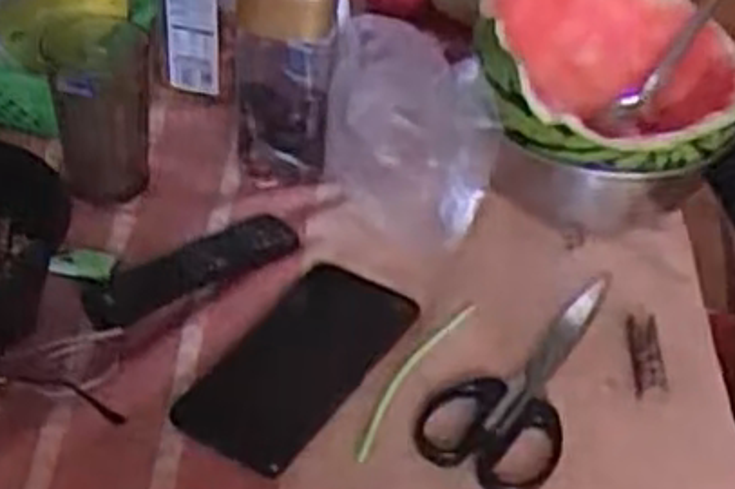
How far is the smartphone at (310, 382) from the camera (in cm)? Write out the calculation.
Opposite edges: (369, 279), (218, 452)
Real size across the line of sight ≈ 13.6 cm
Apparent size = √((369 - 218)² + (452 - 279)²) = 230 px
Focal length ≈ 1150 px
Depth = focal length · real size / apparent size = 1150 · 13.6 / 230 = 68.0 cm
